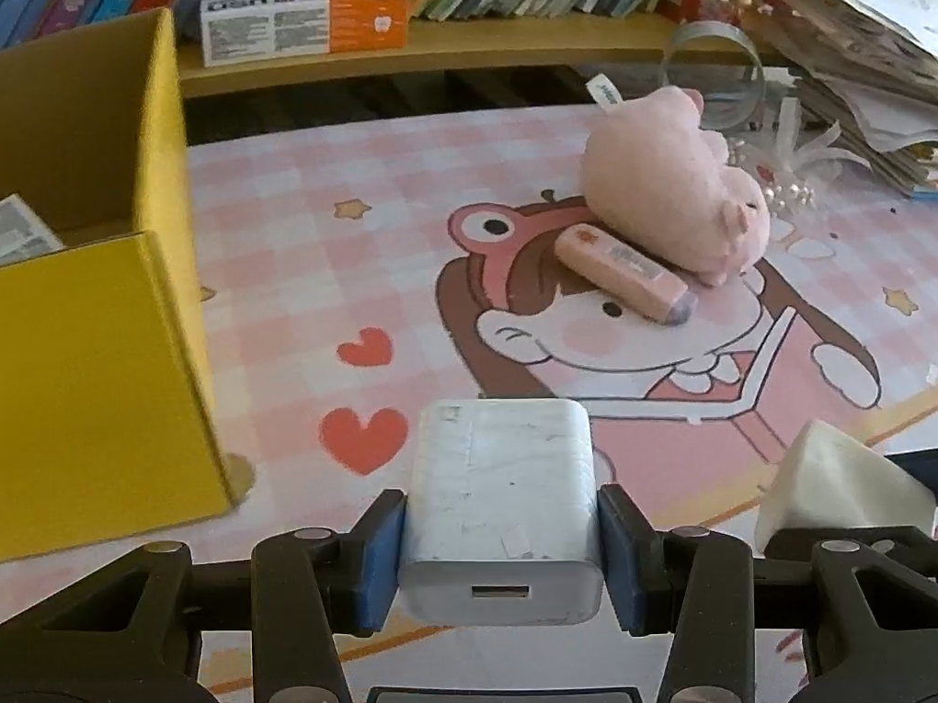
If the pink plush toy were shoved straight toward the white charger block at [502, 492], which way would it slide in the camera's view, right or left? left
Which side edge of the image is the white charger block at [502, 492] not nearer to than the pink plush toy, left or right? right
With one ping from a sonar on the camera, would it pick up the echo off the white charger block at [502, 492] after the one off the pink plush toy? no
